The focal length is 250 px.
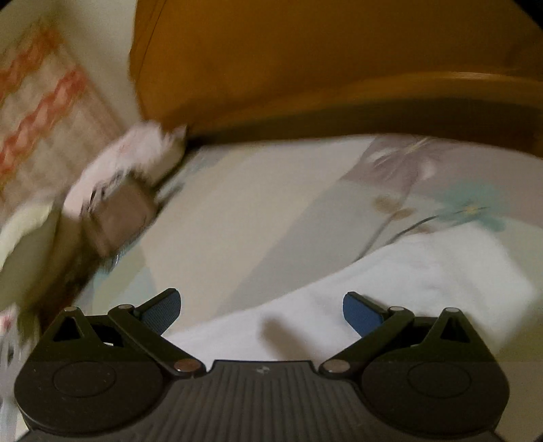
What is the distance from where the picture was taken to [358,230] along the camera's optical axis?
18.4 cm

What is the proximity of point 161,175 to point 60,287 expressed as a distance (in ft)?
1.596

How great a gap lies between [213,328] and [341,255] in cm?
11.7

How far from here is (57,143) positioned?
1629 millimetres

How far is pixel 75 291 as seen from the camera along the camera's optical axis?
529mm

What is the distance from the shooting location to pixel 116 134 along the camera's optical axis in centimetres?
191.9

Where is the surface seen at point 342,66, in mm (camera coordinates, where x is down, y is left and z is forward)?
(-193, -92, 237)

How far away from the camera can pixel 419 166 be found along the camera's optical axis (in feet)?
0.613

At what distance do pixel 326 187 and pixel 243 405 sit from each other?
0.231 meters

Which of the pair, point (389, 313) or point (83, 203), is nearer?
point (389, 313)

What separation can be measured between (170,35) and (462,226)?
2.397ft

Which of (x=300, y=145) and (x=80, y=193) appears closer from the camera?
(x=300, y=145)

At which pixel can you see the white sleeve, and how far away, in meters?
[408, 279], 0.126 meters

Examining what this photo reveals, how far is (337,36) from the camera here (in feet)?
0.689

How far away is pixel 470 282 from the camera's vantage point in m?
0.101

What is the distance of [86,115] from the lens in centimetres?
170.0

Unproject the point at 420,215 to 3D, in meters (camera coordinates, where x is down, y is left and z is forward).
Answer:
(-0.013, -0.113, 0.156)

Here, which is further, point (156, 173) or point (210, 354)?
point (156, 173)
